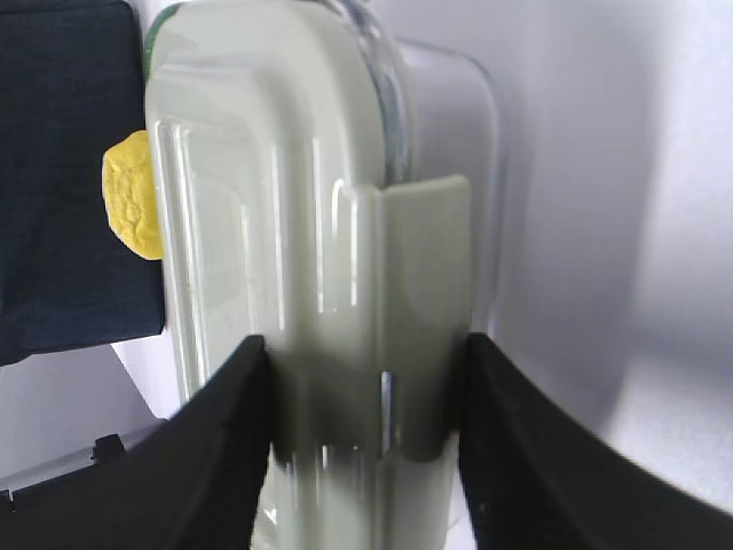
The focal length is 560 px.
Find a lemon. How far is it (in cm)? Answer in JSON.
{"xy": [128, 188], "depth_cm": 29.0}
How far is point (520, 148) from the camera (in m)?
0.128
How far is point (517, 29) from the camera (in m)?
0.122
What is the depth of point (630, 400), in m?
0.119
